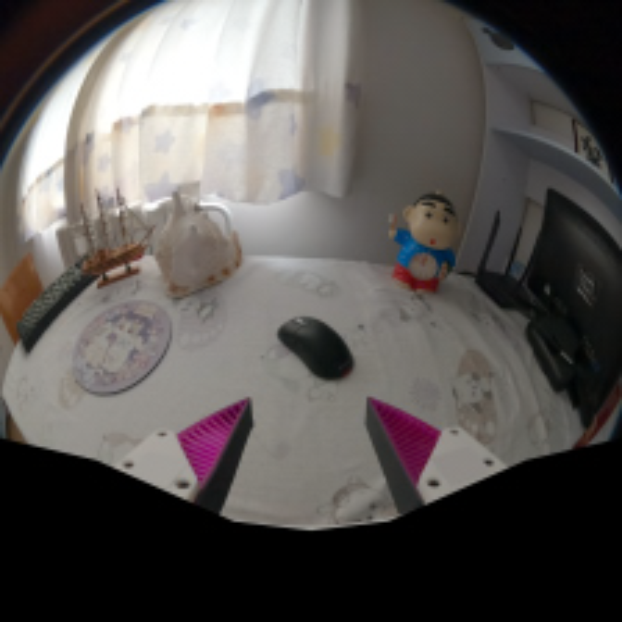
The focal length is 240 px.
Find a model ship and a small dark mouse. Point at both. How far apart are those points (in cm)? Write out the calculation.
Model ship: at (112, 256), depth ≈ 40.6 cm
Small dark mouse: at (315, 342), depth ≈ 33.6 cm
Difference in the image plane ≈ 49.5 cm
Depth difference = 40.6 − 33.6 = 7.0 cm
Straight-line distance = √(difference in the image plane² + depth difference²) = √(49.5² + 7.0²) = 50.0 cm
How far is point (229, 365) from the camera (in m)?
0.322
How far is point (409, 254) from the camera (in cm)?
48.7
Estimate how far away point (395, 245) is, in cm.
80.4
